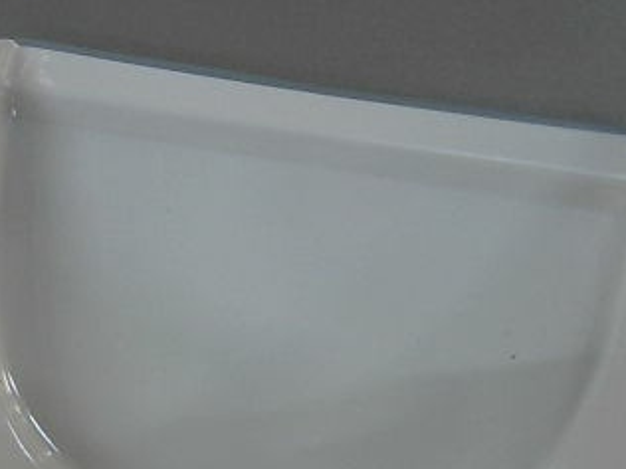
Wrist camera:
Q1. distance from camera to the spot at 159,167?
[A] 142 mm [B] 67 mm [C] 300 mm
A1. C

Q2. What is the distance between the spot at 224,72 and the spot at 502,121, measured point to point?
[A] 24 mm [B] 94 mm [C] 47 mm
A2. B

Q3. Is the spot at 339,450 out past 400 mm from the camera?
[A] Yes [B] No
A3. B

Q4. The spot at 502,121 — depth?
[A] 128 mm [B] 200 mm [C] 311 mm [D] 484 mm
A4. C

